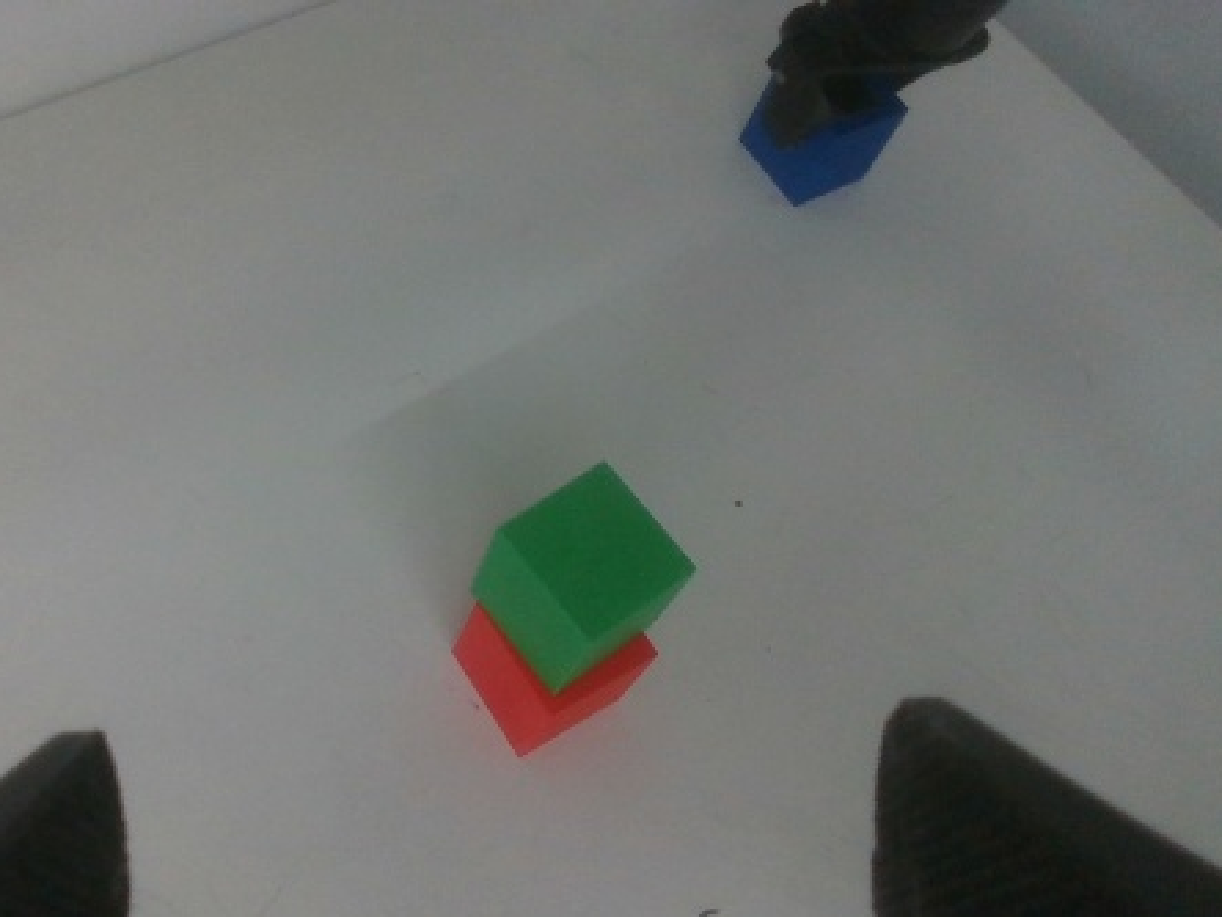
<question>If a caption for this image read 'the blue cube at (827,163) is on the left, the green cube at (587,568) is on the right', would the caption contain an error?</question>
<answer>Yes.</answer>
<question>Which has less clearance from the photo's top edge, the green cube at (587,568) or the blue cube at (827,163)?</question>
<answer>The blue cube.</answer>
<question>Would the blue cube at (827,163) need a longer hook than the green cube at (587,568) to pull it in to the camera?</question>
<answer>Yes.</answer>
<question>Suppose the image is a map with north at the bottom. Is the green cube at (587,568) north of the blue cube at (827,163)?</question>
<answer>Yes.</answer>
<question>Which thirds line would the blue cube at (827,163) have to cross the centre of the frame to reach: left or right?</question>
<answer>Left.</answer>
